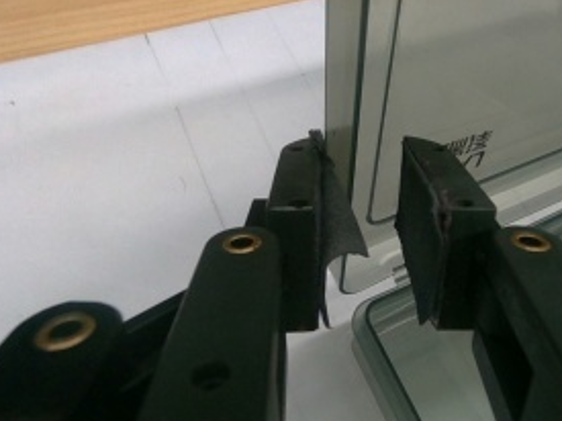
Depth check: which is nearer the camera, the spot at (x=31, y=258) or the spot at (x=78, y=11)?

spot at (x=31, y=258)

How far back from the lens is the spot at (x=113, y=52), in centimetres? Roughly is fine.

22

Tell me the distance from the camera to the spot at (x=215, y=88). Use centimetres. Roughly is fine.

21

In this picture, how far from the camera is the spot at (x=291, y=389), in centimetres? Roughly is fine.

15

